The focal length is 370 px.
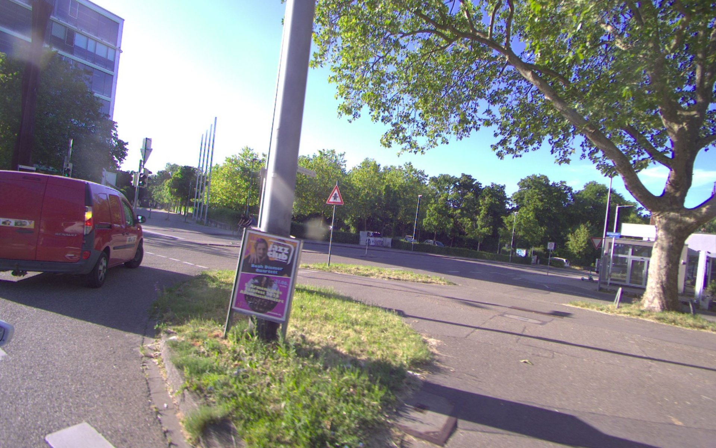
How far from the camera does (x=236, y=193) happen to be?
62264mm

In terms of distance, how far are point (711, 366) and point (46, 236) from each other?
1049 cm

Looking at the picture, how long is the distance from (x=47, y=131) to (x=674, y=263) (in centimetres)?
4853

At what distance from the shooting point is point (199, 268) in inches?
419

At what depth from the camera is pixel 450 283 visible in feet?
51.7

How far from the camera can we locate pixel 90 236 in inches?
228

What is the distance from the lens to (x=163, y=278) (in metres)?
8.35

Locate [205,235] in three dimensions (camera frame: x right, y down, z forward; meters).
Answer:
(-10.79, 0.06, 25.73)

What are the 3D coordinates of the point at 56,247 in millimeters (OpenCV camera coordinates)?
(-4581, 200, 5560)

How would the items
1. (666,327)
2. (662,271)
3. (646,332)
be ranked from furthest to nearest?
1. (662,271)
2. (666,327)
3. (646,332)

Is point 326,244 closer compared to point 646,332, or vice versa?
point 646,332

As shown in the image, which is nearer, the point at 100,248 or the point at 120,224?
the point at 100,248

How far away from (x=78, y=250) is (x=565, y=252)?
70711 mm

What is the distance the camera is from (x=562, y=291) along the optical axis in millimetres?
20208

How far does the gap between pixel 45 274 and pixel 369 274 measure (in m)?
10.1

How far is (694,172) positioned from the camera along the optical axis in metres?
11.4

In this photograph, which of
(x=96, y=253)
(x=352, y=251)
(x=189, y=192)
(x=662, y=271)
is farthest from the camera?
(x=189, y=192)

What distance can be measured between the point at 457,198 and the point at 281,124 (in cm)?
7000

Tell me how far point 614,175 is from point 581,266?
2294 inches

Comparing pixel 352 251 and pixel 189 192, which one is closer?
pixel 352 251

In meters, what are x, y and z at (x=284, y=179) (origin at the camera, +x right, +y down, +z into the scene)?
(-0.80, -0.56, 3.94)

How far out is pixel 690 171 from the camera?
11381mm

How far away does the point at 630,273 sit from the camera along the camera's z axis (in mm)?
29484
